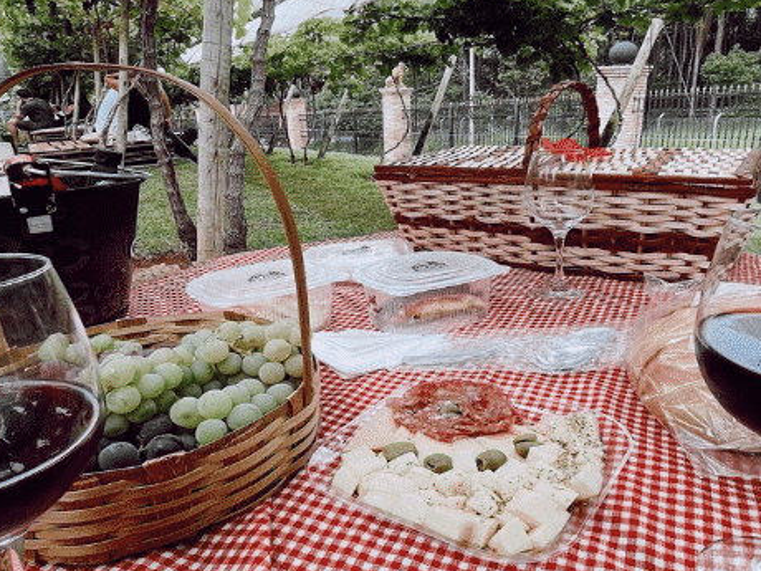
(1) Estimate how far from the lens the woven basket with grapes located at column 177, row 401 is. Give it in centimetres. A rough figure will do. Number only.
Solution: 47
(2) Compare the depth of the plastic food container lid located at column 427, row 272 and the black bucket; which is closer to the camera?
Solution: black bucket
(3) Distance of the clear plastic container located at column 429, row 290 from the lens in centimetres? A rough figure will do. Number only.
Solution: 73
(4) What's the difference between how far the plate of cheese located at column 478, row 469 is and how far point column 33, row 307 is from the camera in centimetres? A rough figure will do. Number only.
Solution: 11
